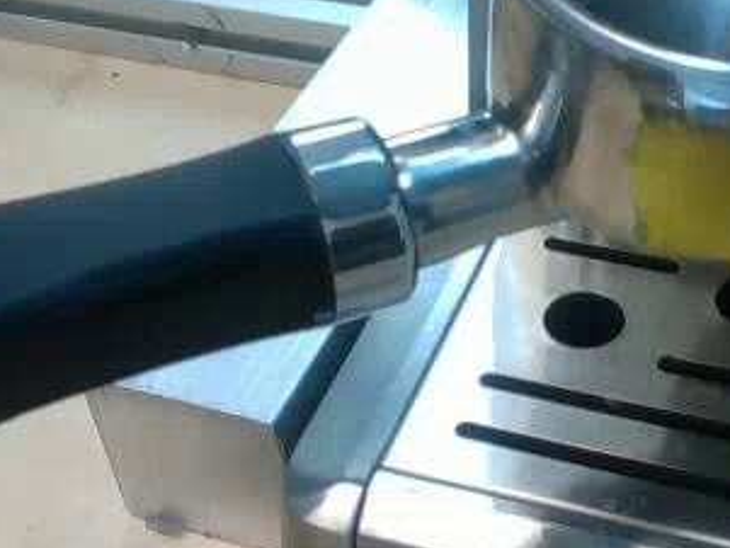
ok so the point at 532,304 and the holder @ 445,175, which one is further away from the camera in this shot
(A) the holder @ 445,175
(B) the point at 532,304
(B)
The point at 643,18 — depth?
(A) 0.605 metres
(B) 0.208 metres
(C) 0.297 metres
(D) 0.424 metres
(B)
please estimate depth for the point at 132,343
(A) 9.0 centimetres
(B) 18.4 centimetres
(B)
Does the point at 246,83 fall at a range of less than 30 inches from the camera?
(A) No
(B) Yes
(B)
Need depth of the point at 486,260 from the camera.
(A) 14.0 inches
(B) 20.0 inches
(A)
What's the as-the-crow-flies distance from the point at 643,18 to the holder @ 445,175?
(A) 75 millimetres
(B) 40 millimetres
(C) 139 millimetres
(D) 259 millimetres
(B)
